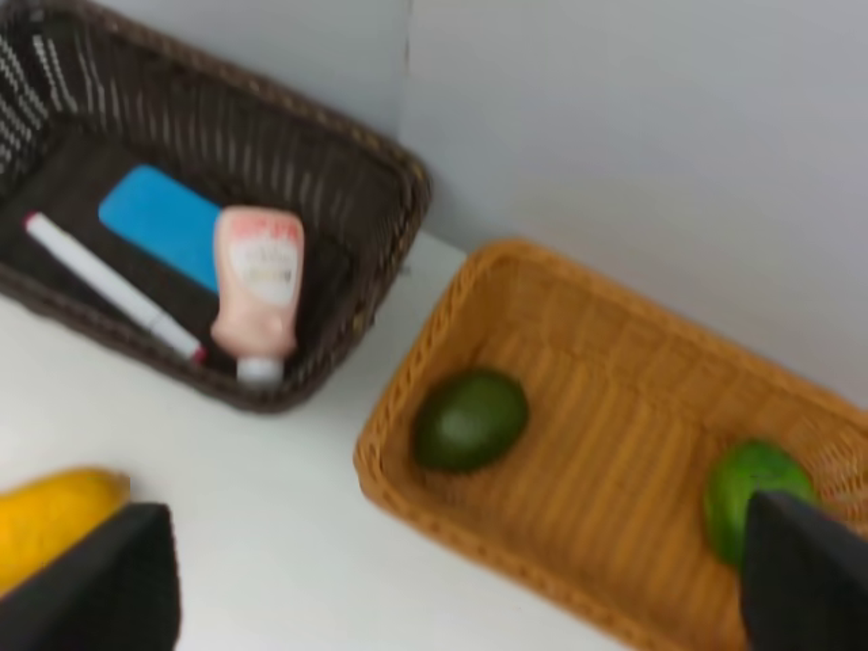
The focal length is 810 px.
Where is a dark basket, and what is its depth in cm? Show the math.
Location: (246, 122)
Edge pixels: (103, 343), (235, 67)
Size in pixels = √((235 - 103)² + (343 - 67)²) = 306 px
Actual size ≈ 18.7 cm
Depth = focal length × actual size / size in pixels = 810 × 18.7 / 306 = 49.5 cm
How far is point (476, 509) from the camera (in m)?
0.512
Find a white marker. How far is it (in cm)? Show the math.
Location: (115, 288)
Edge pixels: (28, 219), (202, 358)
Size in pixels = √((202 - 28)² + (358 - 219)²) = 223 px
Actual size ≈ 14.9 cm
Depth = focal length × actual size / size in pixels = 810 × 14.9 / 223 = 54.1 cm
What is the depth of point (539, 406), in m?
0.548
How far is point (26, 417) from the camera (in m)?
0.507
